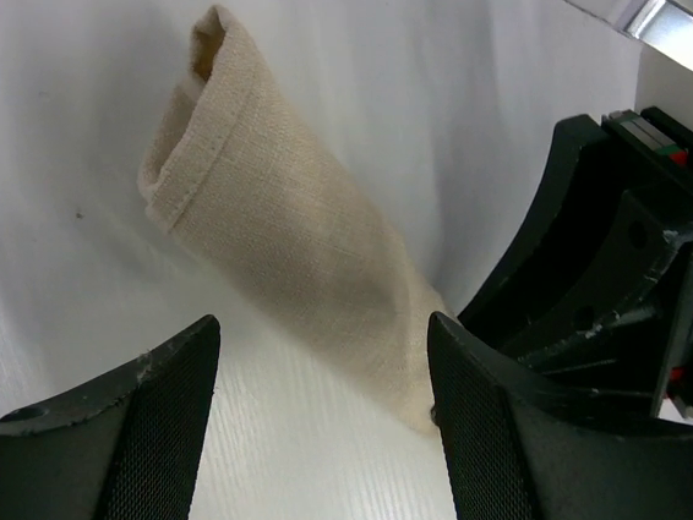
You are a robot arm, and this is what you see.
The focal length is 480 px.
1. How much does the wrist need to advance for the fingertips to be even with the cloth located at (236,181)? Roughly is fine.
35 mm.
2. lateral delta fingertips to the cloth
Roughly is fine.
Left 25 mm.
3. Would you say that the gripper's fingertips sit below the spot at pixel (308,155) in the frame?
Yes.
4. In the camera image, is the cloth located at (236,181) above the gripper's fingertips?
Yes.
